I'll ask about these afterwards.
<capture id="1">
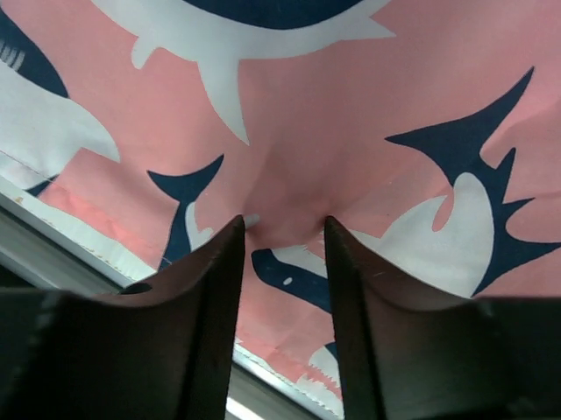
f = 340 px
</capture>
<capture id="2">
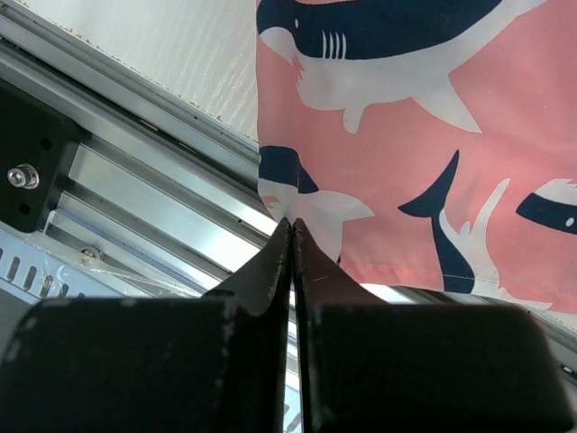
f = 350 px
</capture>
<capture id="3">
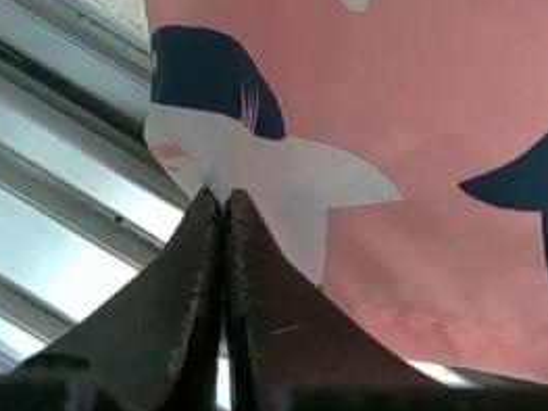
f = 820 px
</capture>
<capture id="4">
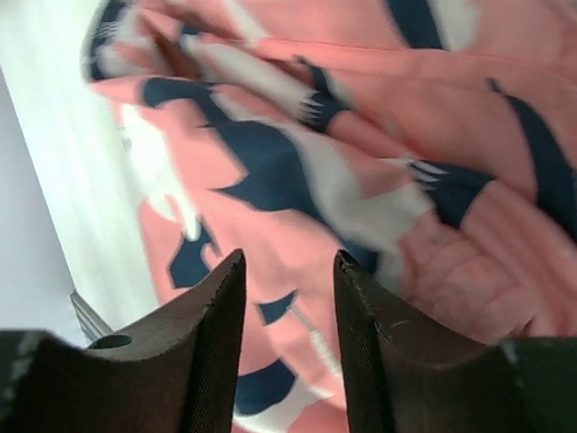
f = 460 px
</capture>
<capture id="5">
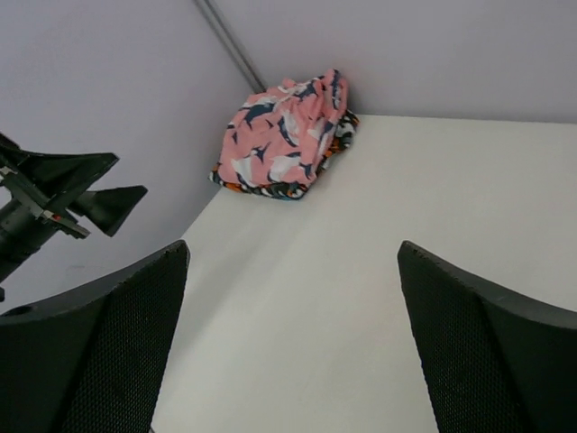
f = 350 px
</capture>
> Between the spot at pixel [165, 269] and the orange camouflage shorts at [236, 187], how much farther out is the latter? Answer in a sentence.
That's about 27.8 inches.
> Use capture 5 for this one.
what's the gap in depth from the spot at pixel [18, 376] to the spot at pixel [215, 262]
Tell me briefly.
Something like 26.2 inches.
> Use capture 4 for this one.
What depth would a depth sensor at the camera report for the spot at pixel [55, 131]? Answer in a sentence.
I'd say 20.2 inches.
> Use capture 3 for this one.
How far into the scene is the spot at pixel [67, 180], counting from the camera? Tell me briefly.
Maybe 8.0 inches.
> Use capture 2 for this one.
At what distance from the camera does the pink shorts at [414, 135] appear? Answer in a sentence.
I'd say 6.9 inches.
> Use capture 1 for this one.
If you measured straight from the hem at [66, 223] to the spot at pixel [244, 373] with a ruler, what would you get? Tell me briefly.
~5.1 inches
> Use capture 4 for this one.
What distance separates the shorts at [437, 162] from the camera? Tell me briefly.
5.2 inches.
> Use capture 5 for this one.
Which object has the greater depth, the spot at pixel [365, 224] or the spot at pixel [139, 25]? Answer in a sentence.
The spot at pixel [139, 25], it's more distant.
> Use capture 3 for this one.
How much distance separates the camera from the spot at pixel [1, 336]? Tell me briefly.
Approximately 8.4 inches.
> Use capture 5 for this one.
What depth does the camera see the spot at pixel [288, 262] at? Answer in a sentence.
I'd say 24.6 inches.
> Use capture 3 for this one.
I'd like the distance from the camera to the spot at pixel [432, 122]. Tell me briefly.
Roughly 7.3 inches.
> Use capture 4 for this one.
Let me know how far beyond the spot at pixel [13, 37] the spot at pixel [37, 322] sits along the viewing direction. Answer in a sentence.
The spot at pixel [37, 322] sits 10.6 inches further back.
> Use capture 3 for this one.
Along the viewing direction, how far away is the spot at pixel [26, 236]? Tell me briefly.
About 8.1 inches.
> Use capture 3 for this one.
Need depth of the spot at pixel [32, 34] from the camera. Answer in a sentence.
I'd estimate 7.8 inches.
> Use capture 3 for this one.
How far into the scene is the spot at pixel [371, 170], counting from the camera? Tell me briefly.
7.5 inches from the camera.
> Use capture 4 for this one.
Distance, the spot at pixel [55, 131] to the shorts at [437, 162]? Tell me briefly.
About 19.6 inches.
